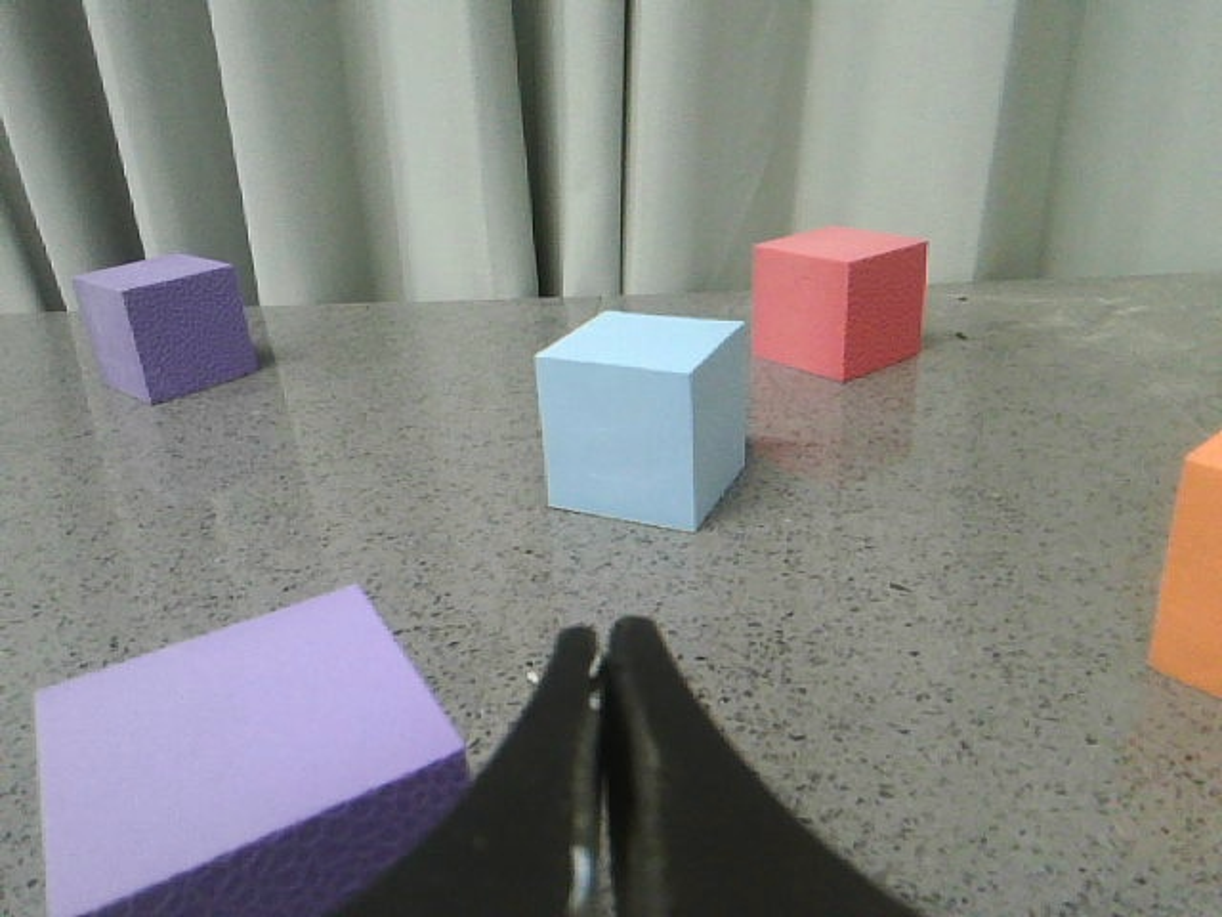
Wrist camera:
The width across the red cube at <841, 298> works out to 85 mm.
In this image, the depth of the red cube at <841, 298> is roughly 447 mm.
The range from the camera to the large purple cube at <231, 755> is 155 mm.
